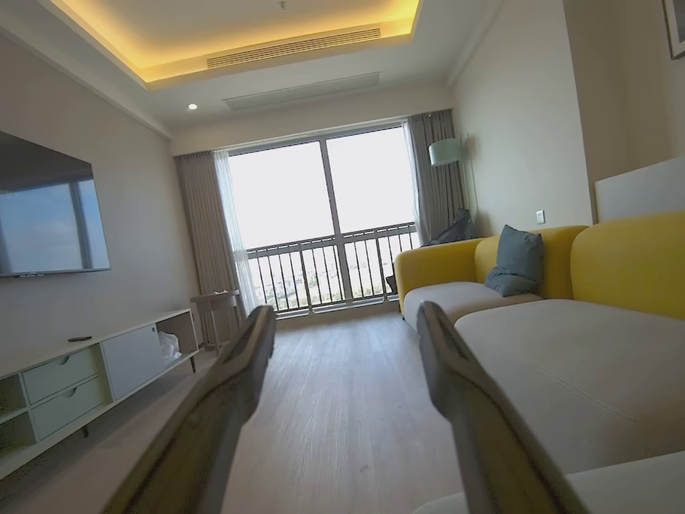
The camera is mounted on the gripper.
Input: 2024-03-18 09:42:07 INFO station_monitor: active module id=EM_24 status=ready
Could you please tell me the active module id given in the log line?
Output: EM_24
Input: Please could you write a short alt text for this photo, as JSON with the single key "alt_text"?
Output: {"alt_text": "A living room with a yellow sofa, a wall-mounted screen and a large window, seen between two gripper fingers"}
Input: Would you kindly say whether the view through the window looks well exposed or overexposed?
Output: Overexposed, mostly washed-out white.
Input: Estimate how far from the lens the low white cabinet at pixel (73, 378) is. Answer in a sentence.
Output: The distance between the lens and the low white cabinet at pixel (73, 378) is 155cm.
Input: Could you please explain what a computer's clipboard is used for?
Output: It temporarily holds copied or cut data so that it can be pasted elsewhere.
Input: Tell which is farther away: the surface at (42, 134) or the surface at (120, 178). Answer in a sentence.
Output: Between the surface at (42, 134) and the surface at (120, 178), the object deeper in the scene is the surface at (120, 178).
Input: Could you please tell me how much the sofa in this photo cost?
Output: Sorry, the photo can't show that.
